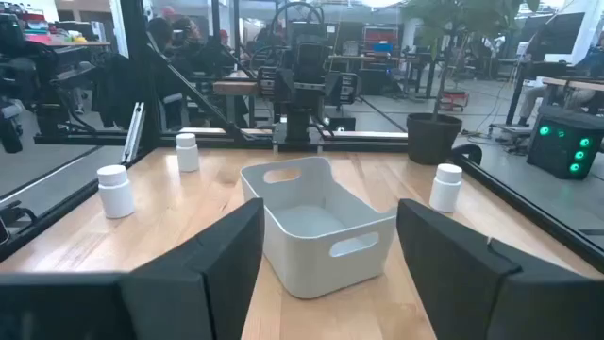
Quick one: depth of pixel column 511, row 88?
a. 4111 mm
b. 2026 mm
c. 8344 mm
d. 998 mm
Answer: a
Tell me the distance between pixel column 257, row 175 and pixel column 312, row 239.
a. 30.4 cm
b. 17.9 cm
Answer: b
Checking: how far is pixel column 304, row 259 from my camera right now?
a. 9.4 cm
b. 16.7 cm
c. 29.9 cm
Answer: c
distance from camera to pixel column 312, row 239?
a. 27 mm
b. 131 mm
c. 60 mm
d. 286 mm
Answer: d
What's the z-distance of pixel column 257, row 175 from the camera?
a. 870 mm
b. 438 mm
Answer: b
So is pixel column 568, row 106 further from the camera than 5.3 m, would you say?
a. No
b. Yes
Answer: a
